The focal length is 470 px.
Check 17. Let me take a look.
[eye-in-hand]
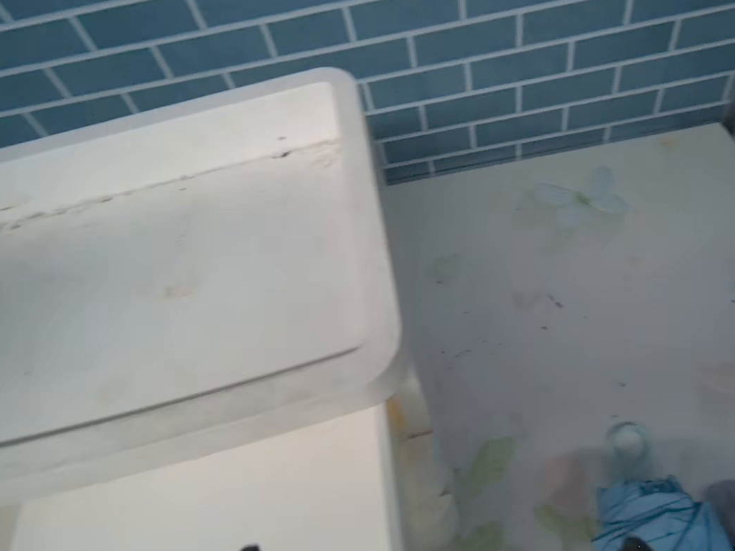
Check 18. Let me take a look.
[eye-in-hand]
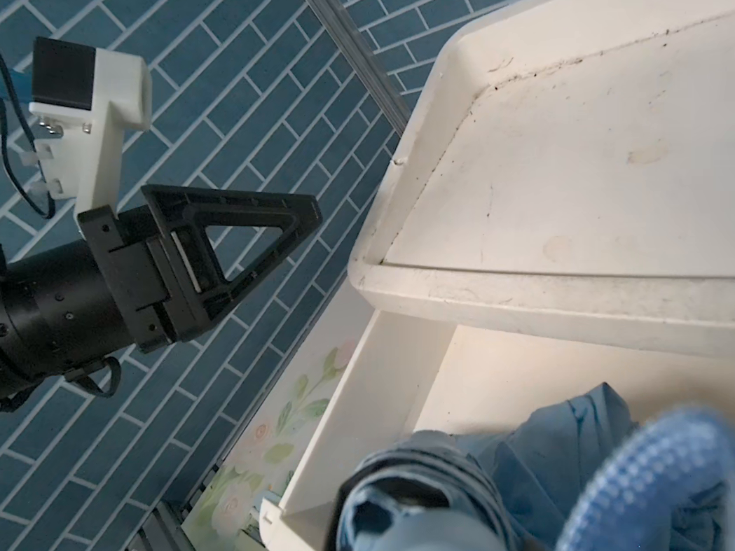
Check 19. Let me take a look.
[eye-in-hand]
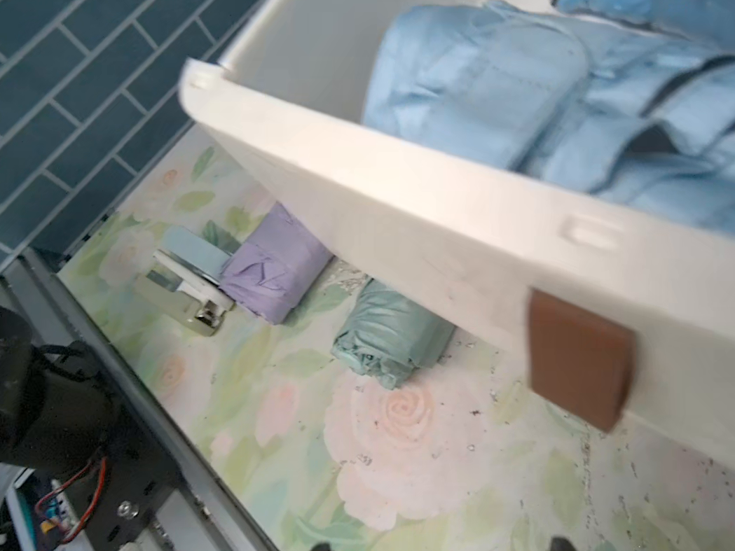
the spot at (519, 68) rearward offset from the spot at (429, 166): 30 mm
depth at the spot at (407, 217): 94 mm
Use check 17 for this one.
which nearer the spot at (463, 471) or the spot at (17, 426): The spot at (17, 426)
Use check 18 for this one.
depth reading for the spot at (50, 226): 628 mm
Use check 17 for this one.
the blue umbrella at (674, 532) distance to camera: 281 mm
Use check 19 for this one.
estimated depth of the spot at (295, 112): 115 mm
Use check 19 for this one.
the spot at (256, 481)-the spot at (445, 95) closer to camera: The spot at (445, 95)
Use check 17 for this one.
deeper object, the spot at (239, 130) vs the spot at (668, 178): The spot at (668, 178)
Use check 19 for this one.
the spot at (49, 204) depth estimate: 616 mm
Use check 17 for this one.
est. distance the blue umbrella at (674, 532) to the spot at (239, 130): 379 mm
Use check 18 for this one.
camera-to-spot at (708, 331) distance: 139 mm
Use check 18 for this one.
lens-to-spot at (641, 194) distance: 194 mm
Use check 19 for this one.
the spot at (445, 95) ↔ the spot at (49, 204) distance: 628 mm
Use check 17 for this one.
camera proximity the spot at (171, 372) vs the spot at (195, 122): The spot at (171, 372)
